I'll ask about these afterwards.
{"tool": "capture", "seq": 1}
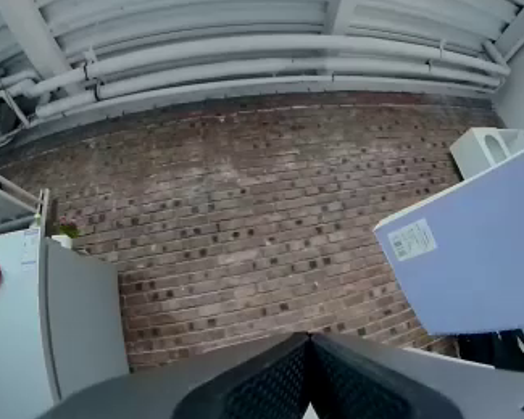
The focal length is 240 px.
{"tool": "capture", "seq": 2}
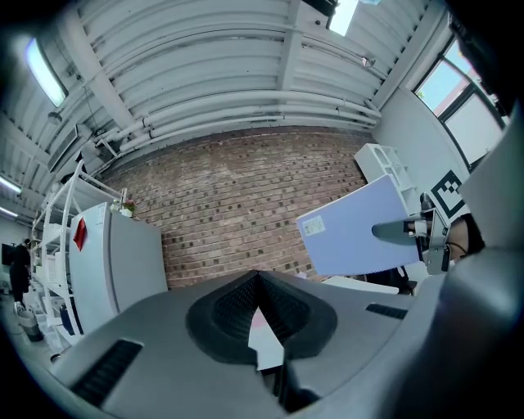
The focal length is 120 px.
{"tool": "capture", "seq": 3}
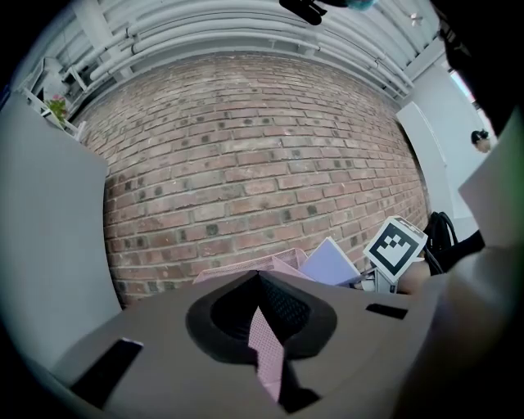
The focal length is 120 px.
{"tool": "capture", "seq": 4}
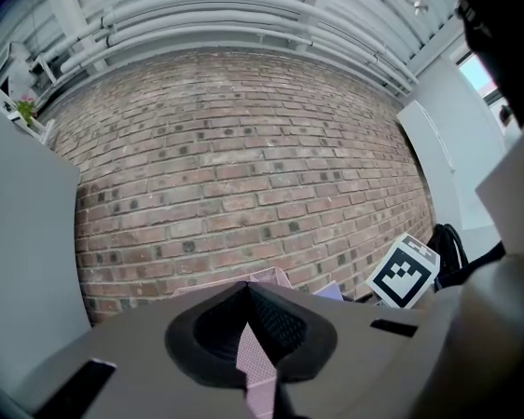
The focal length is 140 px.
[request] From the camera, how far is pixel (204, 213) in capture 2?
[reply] 1.01 m
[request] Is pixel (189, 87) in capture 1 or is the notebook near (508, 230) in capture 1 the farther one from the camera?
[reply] pixel (189, 87) in capture 1
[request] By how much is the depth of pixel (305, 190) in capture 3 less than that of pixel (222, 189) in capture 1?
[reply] 0.95 m
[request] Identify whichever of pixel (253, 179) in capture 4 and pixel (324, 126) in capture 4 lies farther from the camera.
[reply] pixel (324, 126) in capture 4
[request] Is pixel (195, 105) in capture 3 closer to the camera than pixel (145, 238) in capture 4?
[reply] no
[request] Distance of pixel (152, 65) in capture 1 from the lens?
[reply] 1.34 m
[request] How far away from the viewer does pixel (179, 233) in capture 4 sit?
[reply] 0.40 m
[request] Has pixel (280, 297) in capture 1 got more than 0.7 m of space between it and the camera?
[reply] yes
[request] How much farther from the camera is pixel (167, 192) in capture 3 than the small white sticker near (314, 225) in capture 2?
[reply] 0.07 m
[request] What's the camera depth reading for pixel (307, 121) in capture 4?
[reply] 0.63 m
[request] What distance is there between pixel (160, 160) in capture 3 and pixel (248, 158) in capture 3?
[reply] 0.35 m
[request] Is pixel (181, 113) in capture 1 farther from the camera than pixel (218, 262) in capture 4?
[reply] yes
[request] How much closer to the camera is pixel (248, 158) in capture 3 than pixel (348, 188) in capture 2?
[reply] 0.80 m
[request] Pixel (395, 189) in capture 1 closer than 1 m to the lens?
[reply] no
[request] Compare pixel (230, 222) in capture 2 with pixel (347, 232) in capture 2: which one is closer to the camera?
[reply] pixel (347, 232) in capture 2
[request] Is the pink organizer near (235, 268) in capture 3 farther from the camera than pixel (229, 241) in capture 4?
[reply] no
